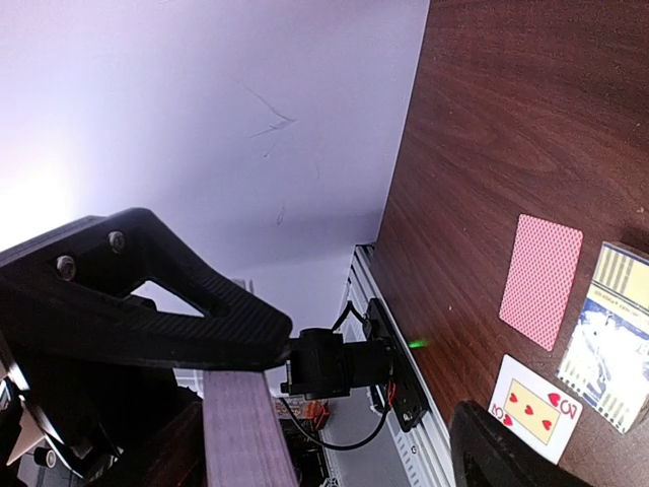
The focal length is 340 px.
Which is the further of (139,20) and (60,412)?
(139,20)

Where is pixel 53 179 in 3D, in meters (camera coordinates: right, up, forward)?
(-0.445, 0.100, 0.424)

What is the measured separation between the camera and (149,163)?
0.452 metres

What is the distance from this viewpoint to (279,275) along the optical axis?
0.607m

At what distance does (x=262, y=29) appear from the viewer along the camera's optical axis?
1.251 ft

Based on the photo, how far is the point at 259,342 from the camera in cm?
7.2

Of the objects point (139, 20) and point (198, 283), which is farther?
point (139, 20)

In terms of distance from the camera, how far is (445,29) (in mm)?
320

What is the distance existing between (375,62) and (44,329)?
1.534ft

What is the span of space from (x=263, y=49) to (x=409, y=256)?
12.90 inches

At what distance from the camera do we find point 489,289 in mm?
275

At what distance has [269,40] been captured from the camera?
391mm

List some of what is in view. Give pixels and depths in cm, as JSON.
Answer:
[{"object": "face-up card", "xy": [532, 411], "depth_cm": 20.9}, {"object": "pale card strip", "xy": [243, 426], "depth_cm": 5.6}, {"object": "blue-yellow card box", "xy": [616, 350], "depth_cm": 13.5}]

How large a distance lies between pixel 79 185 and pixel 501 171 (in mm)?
570

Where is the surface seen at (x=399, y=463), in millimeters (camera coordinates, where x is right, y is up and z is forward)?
(96, -306, 401)

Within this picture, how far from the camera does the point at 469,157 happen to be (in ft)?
0.997

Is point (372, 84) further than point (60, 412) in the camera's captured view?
Yes

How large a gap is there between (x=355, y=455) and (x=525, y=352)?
0.479 metres
